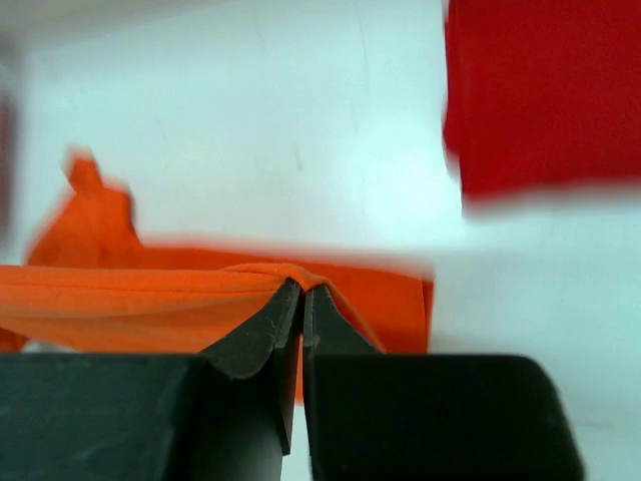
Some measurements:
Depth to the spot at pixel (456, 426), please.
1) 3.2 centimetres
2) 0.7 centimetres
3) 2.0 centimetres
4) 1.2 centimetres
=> 1
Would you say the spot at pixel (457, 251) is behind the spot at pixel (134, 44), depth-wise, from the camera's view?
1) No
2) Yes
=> 1
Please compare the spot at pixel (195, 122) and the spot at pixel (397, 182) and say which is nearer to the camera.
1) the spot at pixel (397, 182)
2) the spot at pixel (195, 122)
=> 1
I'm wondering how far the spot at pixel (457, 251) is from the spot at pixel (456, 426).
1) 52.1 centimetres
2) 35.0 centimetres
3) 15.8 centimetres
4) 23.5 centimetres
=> 2
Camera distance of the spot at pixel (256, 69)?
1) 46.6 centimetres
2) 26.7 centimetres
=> 1
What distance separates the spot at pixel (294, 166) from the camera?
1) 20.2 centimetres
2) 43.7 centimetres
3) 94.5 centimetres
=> 2
